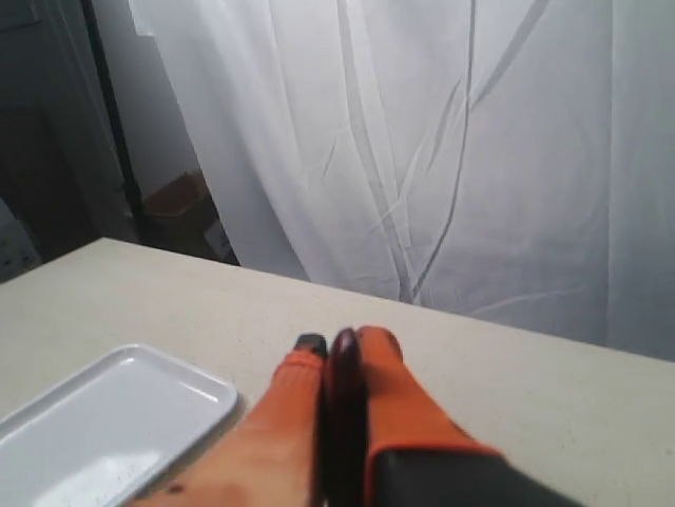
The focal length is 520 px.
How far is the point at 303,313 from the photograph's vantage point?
1.939 ft

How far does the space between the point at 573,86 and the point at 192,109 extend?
1.895ft

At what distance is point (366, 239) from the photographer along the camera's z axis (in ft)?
2.460

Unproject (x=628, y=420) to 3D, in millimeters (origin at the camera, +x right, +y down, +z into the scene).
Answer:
(212, 138, 381)

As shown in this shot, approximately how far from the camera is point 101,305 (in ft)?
2.276

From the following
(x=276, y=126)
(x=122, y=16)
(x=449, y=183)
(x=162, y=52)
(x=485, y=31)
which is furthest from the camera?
(x=122, y=16)

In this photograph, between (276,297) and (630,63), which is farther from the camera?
(276,297)

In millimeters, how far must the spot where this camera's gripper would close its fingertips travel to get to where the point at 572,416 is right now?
341

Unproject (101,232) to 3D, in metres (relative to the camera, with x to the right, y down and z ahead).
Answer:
(-0.792, 0.005, 1.769)

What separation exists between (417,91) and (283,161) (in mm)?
268

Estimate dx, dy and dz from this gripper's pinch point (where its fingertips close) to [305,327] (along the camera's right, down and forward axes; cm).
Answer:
(-3.5, 7.1, 44.3)

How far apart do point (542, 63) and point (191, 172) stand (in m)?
0.866

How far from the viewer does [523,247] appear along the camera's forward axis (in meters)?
0.600

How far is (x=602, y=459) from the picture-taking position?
13.95 inches

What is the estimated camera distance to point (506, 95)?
0.533 m

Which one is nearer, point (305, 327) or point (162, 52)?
point (305, 327)

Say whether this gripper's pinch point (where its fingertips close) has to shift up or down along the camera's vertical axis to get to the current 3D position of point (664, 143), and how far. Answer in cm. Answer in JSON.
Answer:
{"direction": "up", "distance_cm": 11.2}

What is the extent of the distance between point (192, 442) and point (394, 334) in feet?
0.706

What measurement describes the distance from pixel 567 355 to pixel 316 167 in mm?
422

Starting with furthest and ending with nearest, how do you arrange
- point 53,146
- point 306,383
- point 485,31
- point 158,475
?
point 53,146, point 485,31, point 158,475, point 306,383

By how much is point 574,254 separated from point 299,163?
1.286 ft

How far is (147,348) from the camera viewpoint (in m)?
0.557

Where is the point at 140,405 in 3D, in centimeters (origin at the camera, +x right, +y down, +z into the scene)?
(-18.1, 16.1, 48.7)

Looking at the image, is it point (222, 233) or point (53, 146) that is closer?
point (222, 233)

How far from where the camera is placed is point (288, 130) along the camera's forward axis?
750 millimetres

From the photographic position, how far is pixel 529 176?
0.556 meters

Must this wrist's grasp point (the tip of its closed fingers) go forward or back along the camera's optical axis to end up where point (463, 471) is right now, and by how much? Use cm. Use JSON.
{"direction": "back", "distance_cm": 5.5}
